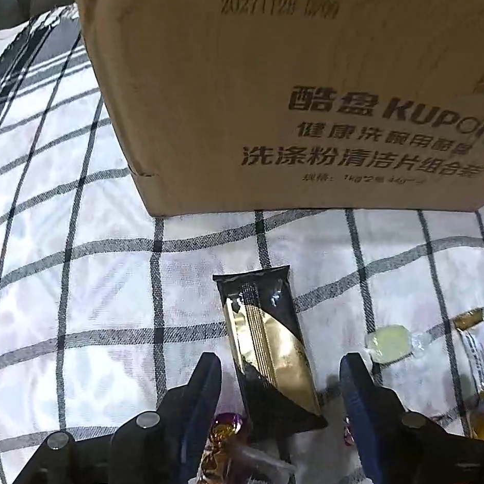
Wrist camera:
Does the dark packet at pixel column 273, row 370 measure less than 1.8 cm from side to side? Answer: no
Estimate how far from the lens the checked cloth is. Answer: 15.2 cm
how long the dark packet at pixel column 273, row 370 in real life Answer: 8.6 cm
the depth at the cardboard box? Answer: 8.5 cm
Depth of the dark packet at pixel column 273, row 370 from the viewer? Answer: 14.8 cm
